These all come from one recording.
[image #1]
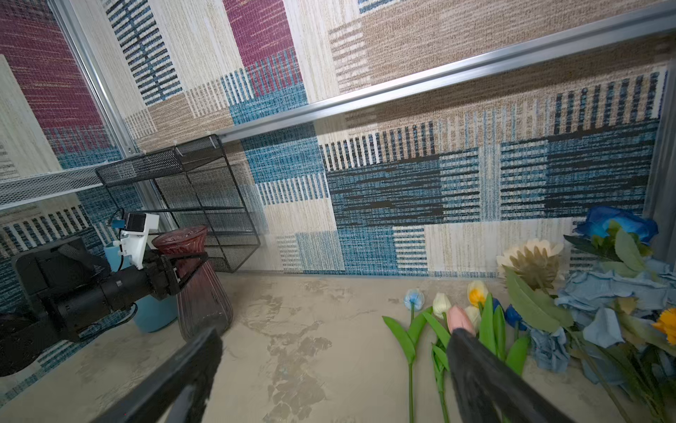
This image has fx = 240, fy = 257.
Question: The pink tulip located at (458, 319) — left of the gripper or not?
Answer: no

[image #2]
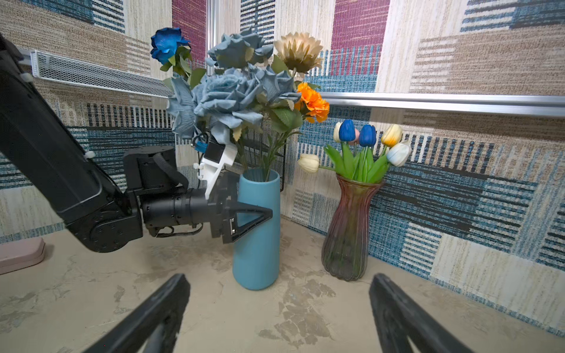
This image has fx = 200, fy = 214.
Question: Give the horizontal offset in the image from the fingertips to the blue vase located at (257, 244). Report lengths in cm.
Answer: 3.8cm left

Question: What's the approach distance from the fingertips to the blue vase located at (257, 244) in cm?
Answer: 20.9cm

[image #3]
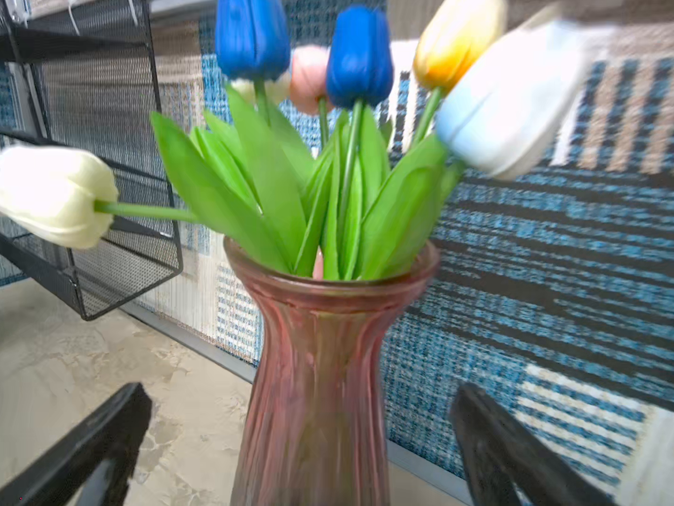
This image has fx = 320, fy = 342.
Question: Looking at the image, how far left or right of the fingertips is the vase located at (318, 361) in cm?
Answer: 0.9cm right

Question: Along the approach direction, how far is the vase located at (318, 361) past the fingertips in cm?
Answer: 3.8cm

